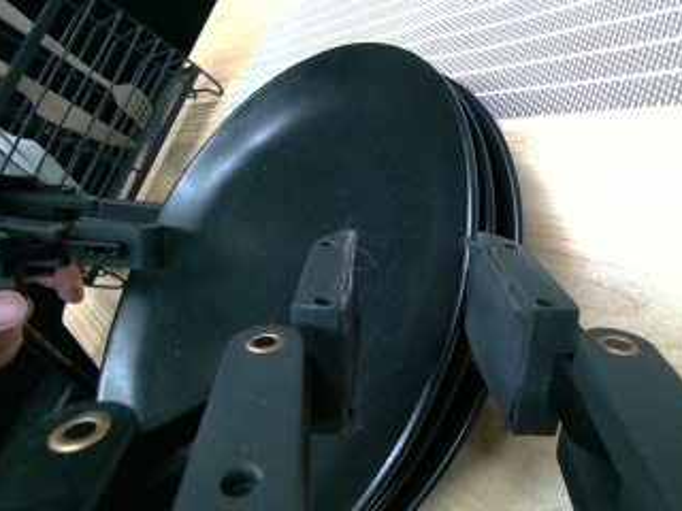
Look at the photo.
what is the distance from camera to point (273, 165) minus the distance to point (597, 207)
Give it in cm. 10.2 cm.
what is the distance from camera to point (96, 335) minus the distance to point (254, 386)
Give it in cm. 34.3 cm.
what is the distance from camera to point (567, 282) minus the distance to point (280, 375)
Give it in cm. 7.4 cm.
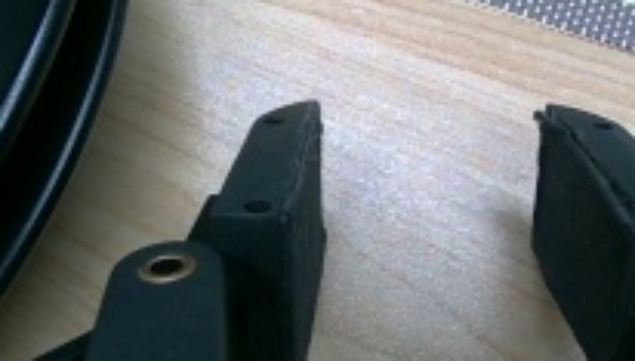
what is the distance from camera to point (473, 344) minus the distance to point (618, 223)
Give it in cm. 3.5 cm.
what is the distance from camera to point (103, 124) minus the distance to point (69, 4)
Give it in cm. 3.6 cm.
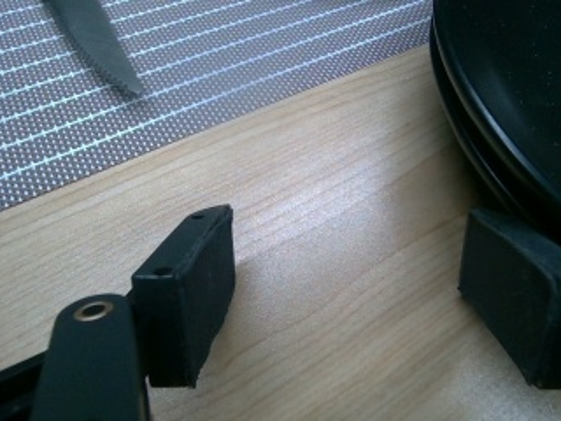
what is the distance from camera to point (284, 271) minus the distance to point (484, 297)
Give it in cm. 2.7 cm.
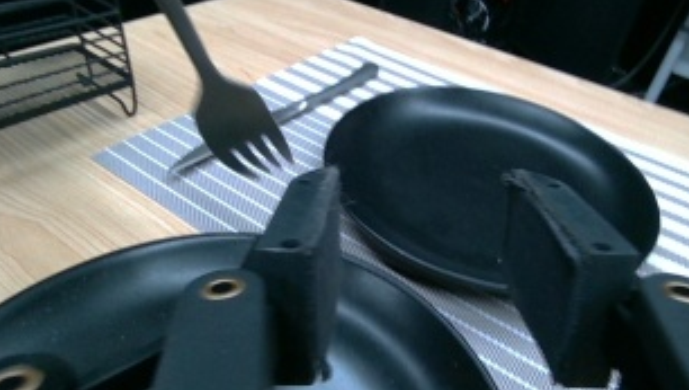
what is the distance from camera to point (343, 10) minus the distance to point (192, 163)
Give it in cm. 26.2 cm.
